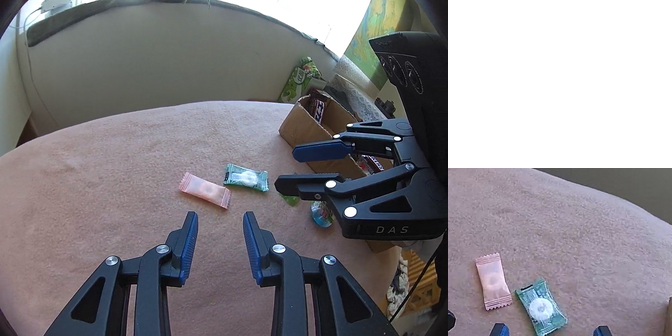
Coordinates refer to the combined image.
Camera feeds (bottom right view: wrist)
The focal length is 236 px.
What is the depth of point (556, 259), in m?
0.203
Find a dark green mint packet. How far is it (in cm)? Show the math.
Position in the image: (541, 308)
Edges: (530, 284), (553, 331)
Apparent span = √((553 - 530)² + (331 - 284)²) = 52 px
Physical span ≈ 4.2 cm
Depth = focal length × physical span / apparent span = 236 × 4.2 / 52 = 19.1 cm
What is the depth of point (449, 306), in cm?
18.2
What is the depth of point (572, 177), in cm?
70.3
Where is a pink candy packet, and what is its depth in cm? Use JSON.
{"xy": [493, 281], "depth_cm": 19.0}
